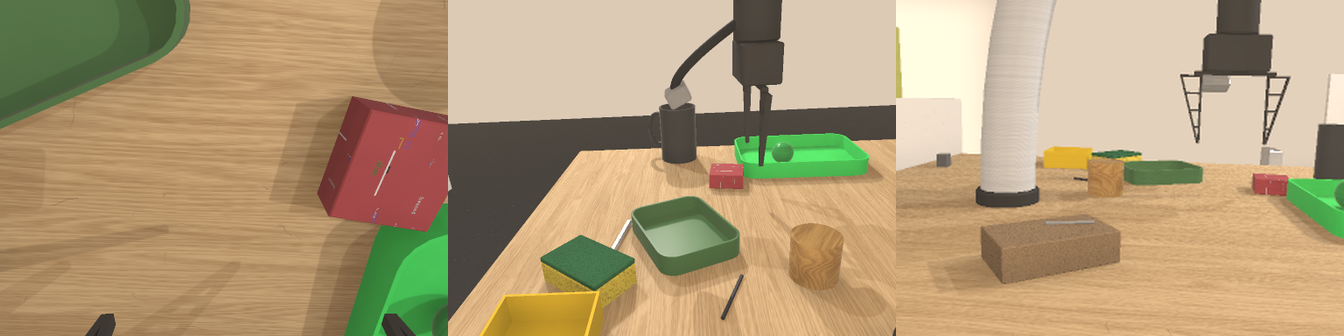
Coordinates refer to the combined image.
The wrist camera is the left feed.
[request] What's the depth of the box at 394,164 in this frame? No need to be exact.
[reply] about 16 cm
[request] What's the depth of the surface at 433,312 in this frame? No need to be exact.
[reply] about 24 cm
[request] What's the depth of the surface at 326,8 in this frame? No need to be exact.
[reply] about 15 cm
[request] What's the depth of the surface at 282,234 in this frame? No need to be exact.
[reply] about 21 cm
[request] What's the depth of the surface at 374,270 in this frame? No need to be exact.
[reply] about 21 cm
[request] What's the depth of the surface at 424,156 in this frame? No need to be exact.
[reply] about 16 cm
